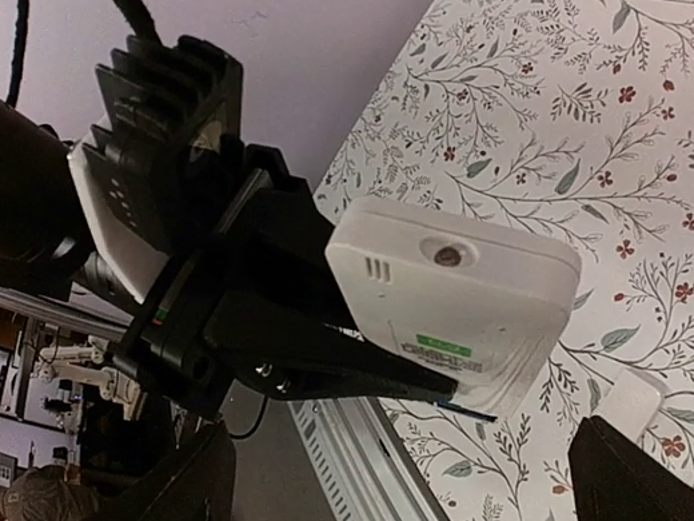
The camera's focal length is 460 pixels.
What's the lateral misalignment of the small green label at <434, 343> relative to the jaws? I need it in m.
right by 0.009 m
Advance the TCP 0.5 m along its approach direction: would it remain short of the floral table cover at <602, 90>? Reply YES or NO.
NO
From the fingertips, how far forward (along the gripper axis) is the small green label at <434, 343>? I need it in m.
approximately 0.031 m
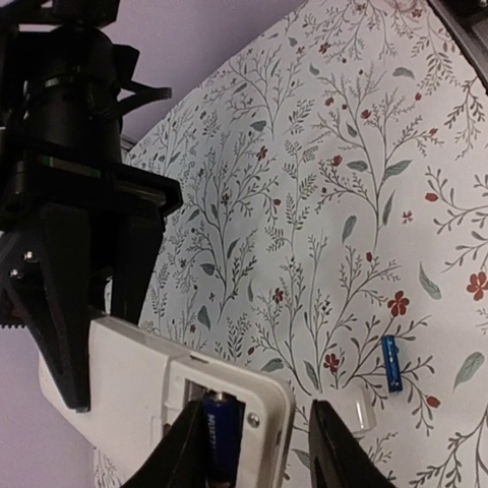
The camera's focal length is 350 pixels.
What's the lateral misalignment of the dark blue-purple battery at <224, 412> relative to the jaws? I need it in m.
left by 0.009 m
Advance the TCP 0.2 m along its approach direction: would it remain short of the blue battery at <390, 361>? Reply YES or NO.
NO
